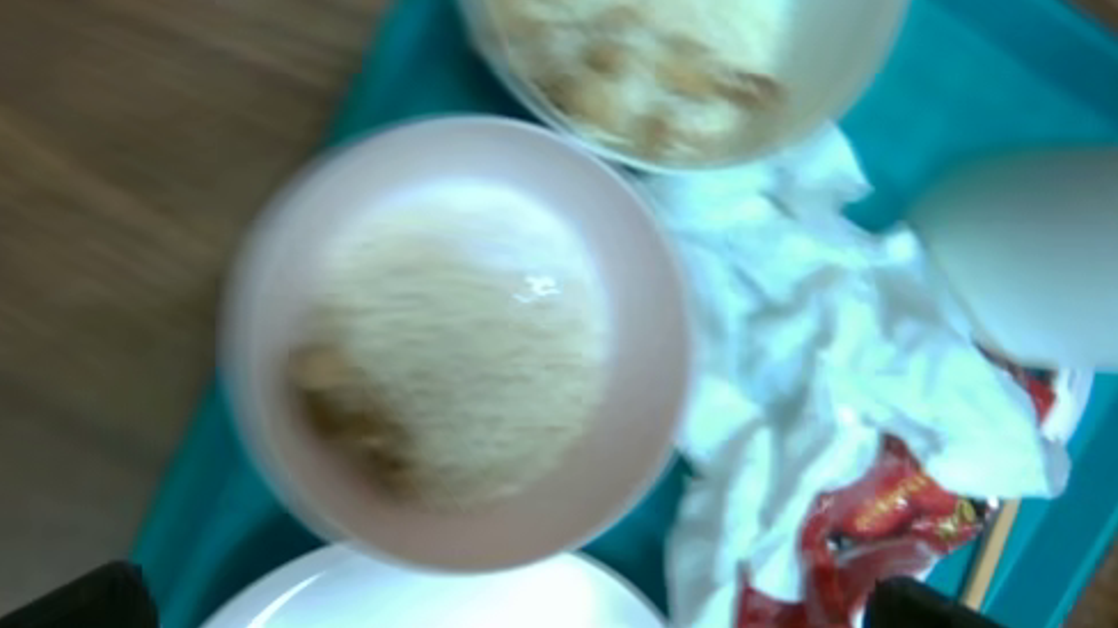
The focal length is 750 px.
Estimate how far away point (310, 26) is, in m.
0.220
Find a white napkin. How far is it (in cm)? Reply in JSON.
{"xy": [841, 360], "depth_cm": 21.1}
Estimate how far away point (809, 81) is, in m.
0.204
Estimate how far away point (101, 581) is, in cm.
8.5
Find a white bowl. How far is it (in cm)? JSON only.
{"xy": [475, 154], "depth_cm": 19.4}
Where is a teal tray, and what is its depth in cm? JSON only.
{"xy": [1004, 76], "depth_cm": 25.0}
